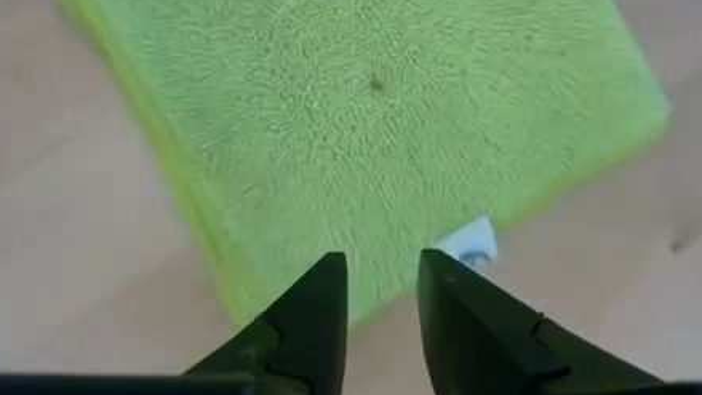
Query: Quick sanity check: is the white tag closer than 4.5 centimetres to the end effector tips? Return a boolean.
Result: False
